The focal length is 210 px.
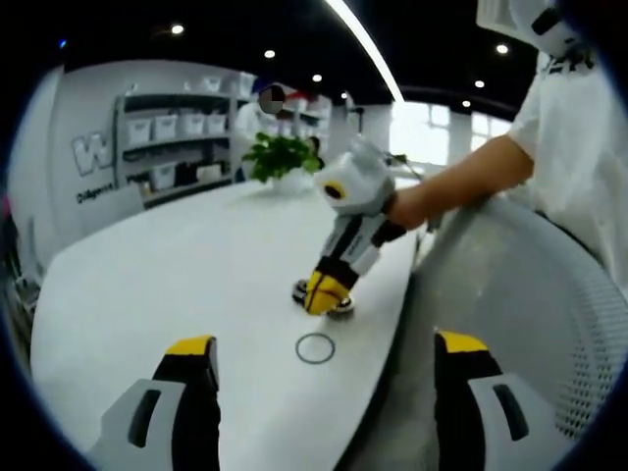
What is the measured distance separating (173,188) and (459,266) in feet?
7.717

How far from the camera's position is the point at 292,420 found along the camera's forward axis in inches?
5.29

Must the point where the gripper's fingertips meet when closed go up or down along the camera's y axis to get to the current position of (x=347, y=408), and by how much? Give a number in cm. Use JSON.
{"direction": "down", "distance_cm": 9.6}

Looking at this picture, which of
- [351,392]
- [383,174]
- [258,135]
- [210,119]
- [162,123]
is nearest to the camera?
[351,392]

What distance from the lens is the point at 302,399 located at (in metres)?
0.156

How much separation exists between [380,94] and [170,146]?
15.558ft

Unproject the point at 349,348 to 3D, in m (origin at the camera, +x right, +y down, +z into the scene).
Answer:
(0.033, 0.123, 0.215)

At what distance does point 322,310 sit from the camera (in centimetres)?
21.1

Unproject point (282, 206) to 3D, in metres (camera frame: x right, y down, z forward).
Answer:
(-0.144, -0.130, 0.756)

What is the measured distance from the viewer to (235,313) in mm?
260

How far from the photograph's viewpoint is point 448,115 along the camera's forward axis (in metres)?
3.551

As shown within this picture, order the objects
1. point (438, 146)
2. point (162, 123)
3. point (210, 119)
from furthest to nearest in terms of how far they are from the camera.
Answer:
point (438, 146) → point (210, 119) → point (162, 123)

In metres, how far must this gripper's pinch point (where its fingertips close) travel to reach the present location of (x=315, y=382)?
0.102

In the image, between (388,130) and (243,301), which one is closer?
(243,301)

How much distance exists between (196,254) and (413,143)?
509.2 centimetres

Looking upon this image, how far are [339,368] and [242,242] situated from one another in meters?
0.366

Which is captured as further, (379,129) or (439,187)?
(379,129)

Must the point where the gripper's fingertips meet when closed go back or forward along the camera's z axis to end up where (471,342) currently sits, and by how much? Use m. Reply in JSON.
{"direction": "back", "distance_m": 0.038}

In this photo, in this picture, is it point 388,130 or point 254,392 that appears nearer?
point 254,392

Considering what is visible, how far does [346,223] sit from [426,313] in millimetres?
172

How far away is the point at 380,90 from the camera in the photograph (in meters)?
4.075

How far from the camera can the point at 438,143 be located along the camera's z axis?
392.7cm

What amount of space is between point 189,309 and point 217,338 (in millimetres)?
78

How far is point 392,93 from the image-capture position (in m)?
3.656

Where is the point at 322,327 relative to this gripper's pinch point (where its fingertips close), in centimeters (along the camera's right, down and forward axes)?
(-0.2, 4.9, 13.1)

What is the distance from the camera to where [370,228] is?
214mm

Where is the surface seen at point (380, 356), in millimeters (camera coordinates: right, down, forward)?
(66, 129, 203)
